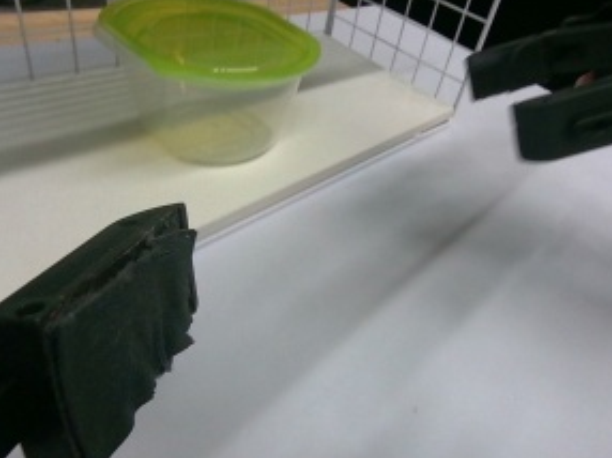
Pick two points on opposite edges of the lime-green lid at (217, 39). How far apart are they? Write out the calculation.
Actual span ≈ 10.8 cm
Opposite edges: (97, 24), (320, 52)
Span in the image = √((320 − 97)² + (52 − 24)²) = 225 px
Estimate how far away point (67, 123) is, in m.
0.251
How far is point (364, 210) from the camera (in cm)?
28.6
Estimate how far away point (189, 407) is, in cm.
17.2
